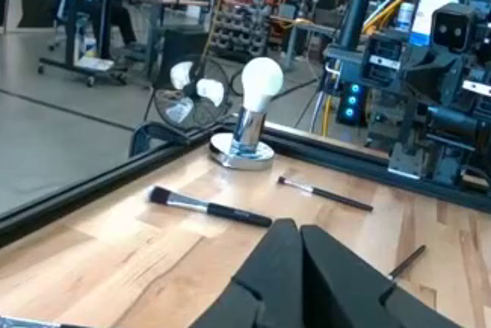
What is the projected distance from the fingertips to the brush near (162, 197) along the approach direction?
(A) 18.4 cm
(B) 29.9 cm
B
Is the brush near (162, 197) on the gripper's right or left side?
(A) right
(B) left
B
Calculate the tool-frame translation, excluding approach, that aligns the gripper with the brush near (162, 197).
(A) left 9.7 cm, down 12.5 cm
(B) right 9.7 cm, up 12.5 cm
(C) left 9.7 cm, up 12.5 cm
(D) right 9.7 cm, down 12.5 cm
A
